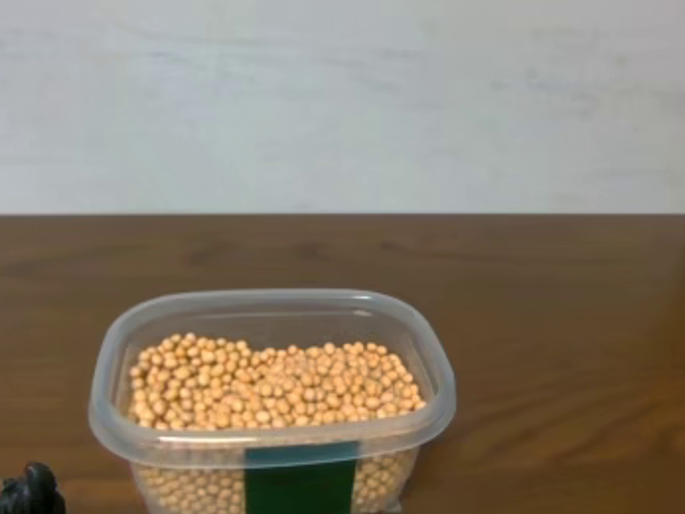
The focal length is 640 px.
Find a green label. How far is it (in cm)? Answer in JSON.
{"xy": [295, 495], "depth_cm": 27.3}
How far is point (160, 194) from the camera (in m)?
0.584
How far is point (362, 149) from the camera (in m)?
0.609
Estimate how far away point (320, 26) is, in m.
0.550
